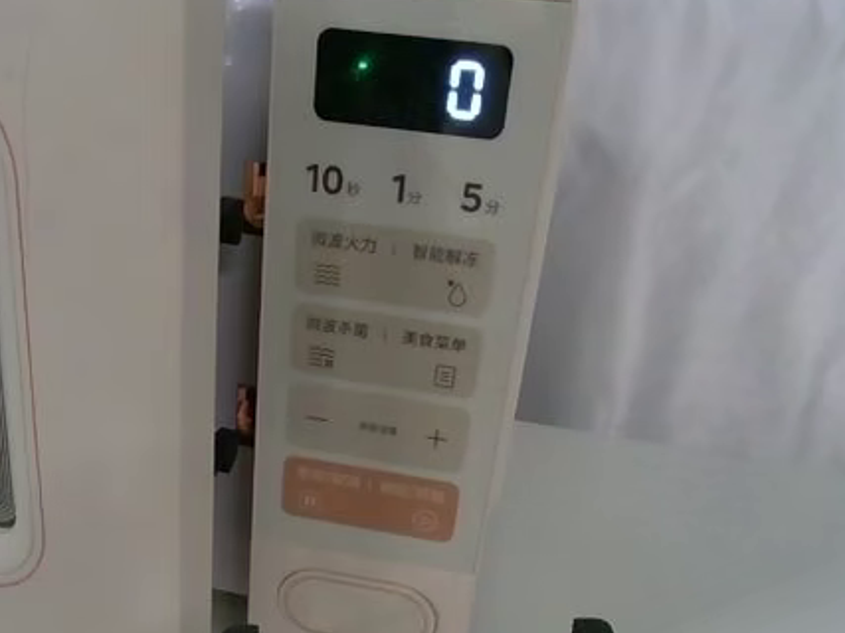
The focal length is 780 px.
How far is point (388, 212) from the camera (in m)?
0.227
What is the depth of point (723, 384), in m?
0.600
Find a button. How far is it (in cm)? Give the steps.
Pixel: (361, 610)
Edges: (280, 594), (435, 625)
Span in pixels = sqrt((435 - 280)^2 + (625 - 594)^2) = 158 px
Real span ≈ 5.7 cm
Depth = focal length * real span / span in pixels = 780 * 5.7 / 158 = 28.1 cm
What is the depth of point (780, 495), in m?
0.487
